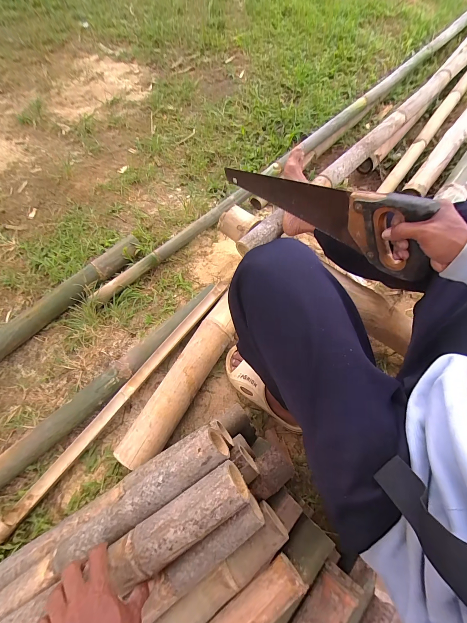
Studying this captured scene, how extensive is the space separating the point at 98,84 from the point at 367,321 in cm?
186.1

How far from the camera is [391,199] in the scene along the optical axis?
380 millimetres

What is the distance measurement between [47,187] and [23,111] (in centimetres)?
64.8

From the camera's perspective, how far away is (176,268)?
2.789 feet

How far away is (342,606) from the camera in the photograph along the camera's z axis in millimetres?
419

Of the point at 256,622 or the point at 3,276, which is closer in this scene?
the point at 256,622

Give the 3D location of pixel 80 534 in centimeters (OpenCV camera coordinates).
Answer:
(-23.6, 34.5, 40.6)

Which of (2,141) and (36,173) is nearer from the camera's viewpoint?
(36,173)

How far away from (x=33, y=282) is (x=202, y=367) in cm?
60.7

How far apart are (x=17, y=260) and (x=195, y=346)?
0.67 m

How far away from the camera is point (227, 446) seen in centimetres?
46.6

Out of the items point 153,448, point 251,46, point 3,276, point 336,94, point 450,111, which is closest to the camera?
point 153,448

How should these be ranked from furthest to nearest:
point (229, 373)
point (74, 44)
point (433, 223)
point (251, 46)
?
point (74, 44)
point (251, 46)
point (229, 373)
point (433, 223)

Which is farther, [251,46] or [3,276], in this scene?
[251,46]

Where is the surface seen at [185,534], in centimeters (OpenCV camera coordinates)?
(-6.5, 30.4, 35.8)

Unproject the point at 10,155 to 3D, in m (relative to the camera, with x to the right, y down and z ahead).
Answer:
(-0.962, -0.672, 1.133)

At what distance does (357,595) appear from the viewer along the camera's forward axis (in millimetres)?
425

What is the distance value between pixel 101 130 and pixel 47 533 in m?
1.56

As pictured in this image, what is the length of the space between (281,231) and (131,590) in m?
0.74

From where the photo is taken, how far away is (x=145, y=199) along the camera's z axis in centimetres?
102.7

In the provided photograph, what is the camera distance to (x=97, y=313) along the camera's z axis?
74.7 centimetres

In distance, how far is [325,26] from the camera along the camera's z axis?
121.7cm

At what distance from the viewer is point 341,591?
428 millimetres
